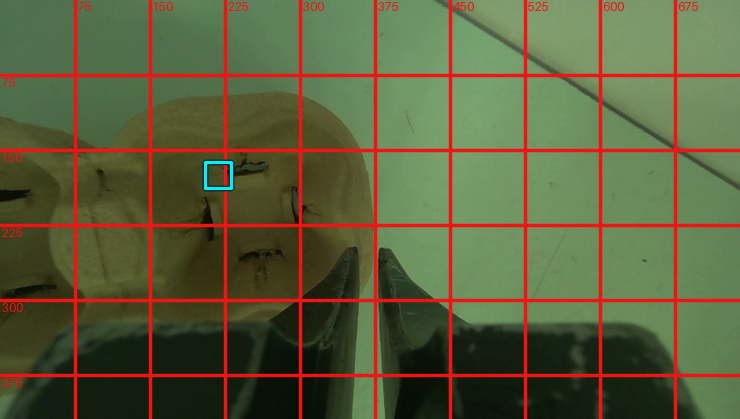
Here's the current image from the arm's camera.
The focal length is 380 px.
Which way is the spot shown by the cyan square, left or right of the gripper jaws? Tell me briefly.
Left, as far as I can tell.

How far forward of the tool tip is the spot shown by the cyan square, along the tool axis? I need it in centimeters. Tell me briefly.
Something like 5.1 cm.

